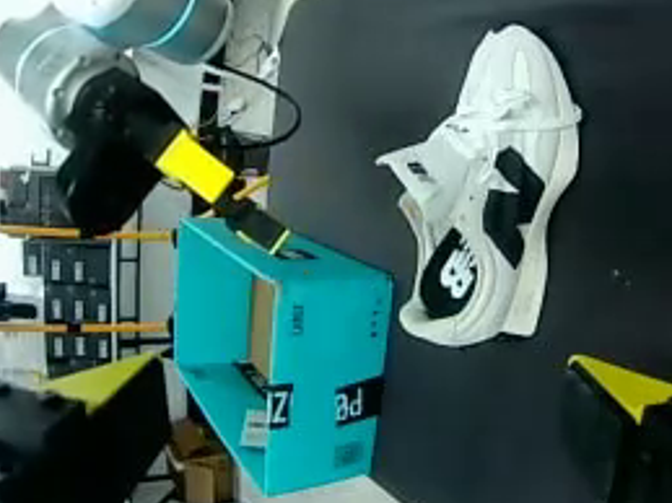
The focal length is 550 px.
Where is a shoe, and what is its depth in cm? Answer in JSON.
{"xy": [491, 172], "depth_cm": 43.5}
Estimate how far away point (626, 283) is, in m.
0.40
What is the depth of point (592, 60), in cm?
43.9
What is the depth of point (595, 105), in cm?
43.6
